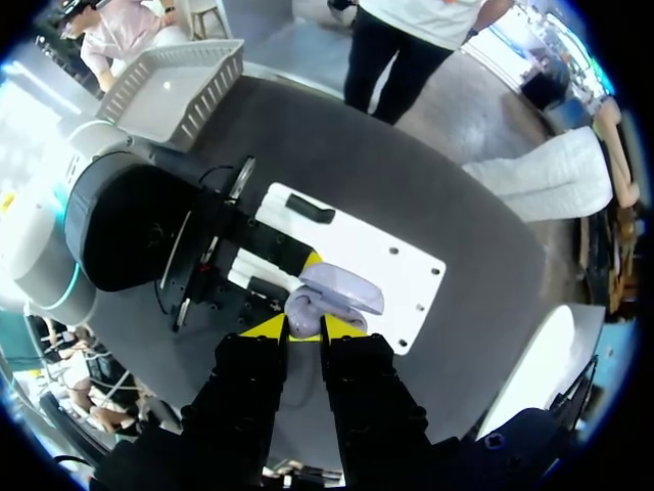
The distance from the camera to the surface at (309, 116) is 31.1 cm.
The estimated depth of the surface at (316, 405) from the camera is 27.8 cm.
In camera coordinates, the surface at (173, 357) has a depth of 27.7 cm.
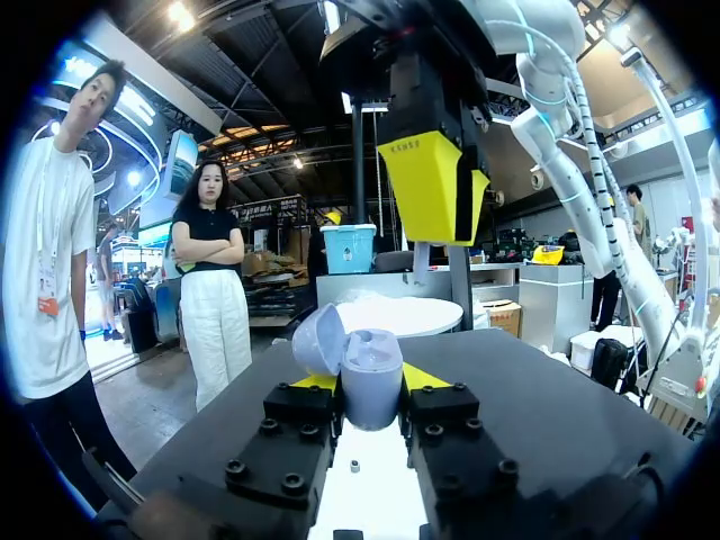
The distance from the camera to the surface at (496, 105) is 260.2 cm.
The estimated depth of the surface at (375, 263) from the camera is 141.7 cm.
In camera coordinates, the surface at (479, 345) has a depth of 52.9 cm.
